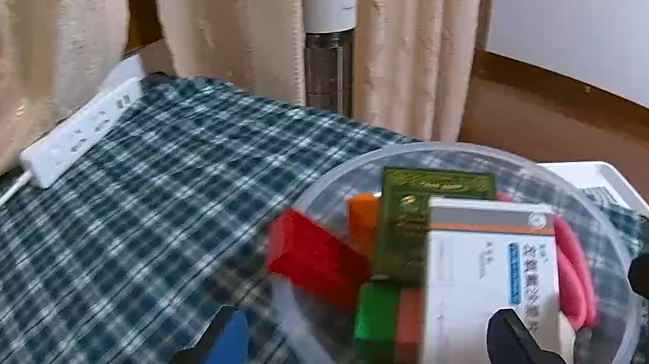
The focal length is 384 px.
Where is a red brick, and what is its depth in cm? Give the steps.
Location: (311, 255)
Edges: (298, 289), (332, 233)
Apparent size = sqrt((332 - 298)^2 + (289 - 233)^2) = 66 px
Real size ≈ 3.6 cm
Distance = focal length * real size / apparent size = 384 * 3.6 / 66 = 20.9 cm
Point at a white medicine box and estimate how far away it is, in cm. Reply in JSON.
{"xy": [489, 279], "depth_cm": 16.2}
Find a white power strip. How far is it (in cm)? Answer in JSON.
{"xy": [85, 130], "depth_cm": 34.3}
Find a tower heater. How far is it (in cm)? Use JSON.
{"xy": [330, 37], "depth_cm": 60.1}
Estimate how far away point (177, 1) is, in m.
0.448
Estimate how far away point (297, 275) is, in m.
0.192
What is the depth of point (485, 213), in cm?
17.7
